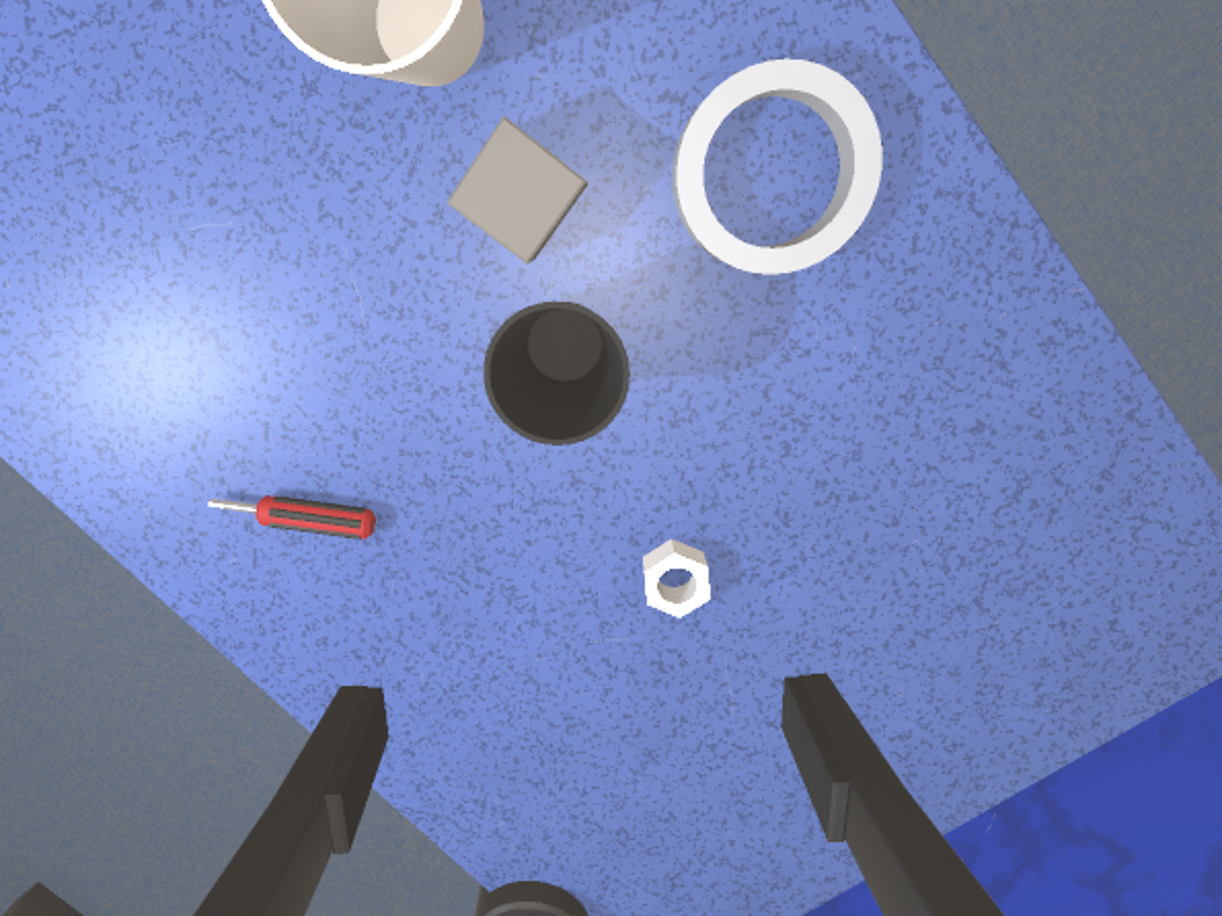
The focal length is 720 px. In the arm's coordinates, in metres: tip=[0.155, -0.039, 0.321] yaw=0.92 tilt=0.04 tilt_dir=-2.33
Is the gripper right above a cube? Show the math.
Cube: at (516, 192)
Going straight down, the gripper lands at: (596, 350)
Gap right in the picture ≈ -0.037 m
Gap up in the picture ≈ 0.088 m
Picture right, in the arm's axes = (cos(yaw), sin(yaw)) = (cos(0.92), sin(0.92)) = (0.606, 0.796)
Picture up, in the arm's axes = (-sin(yaw), cos(yaw)) = (-0.796, 0.606)
Move = gap right × picture right + gap up × picture up = -0.037 × (0.606, 0.796) + 0.088 × (-0.796, 0.606) = (-0.092, 0.024) m
Target = tip + move = (0.155, -0.039) + (-0.092, 0.024) = (0.063, -0.015) m
Distance to move = √((-0.092)² + 0.024²) = 0.095 m
Lined up (within 0.02 m)? 0.095 ≥ 0.02, so no
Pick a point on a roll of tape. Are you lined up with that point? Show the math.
Roll of tape: at (851, 150)
Going straight down, the gripper lands at: (596, 350)
Gap right in the picture ≈ 0.131 m
Gap up in the picture ≈ 0.102 m
Picture right, in the arm's axes = (cos(yaw), sin(yaw)) = (cos(0.92), sin(0.92)) = (0.606, 0.796)
Picture up, in the arm's axes = (-sin(yaw), cos(yaw)) = (-0.796, 0.606)
Move = gap right × picture right + gap up × picture up = 0.131 × (0.606, 0.796) + 0.102 × (-0.796, 0.606) = (-0.002, 0.166) m
Target = tip + move = (0.155, -0.039) + (-0.002, 0.166) = (0.153, 0.127) m
Distance to move = √((-0.002)² + 0.166²) = 0.166 m
Lined up (within 0.02 m)? 0.166 ≥ 0.02, so no
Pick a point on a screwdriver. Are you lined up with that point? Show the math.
Screwdriver: at (307, 516)
Going straight down, the gripper lands at: (596, 350)
Gap right in the picture ≈ -0.179 m
Gap up in the picture ≈ -0.096 m
Picture right, in the arm's axes = (cos(yaw), sin(yaw)) = (cos(0.92), sin(0.92)) = (0.606, 0.796)
Picture up, in the arm's axes = (-sin(yaw), cos(yaw)) = (-0.796, 0.606)
Move = gap right × picture right + gap up × picture up = -0.179 × (0.606, 0.796) + (-0.096) × (-0.796, 0.606) = (-0.032, -0.201) m
Target = tip + move = (0.155, -0.039) + (-0.032, -0.201) = (0.123, -0.240) m
Distance to move = √((-0.032)² + (-0.201)²) = 0.204 m
Lined up (within 0.02 m)? 0.204 ≥ 0.02, so no
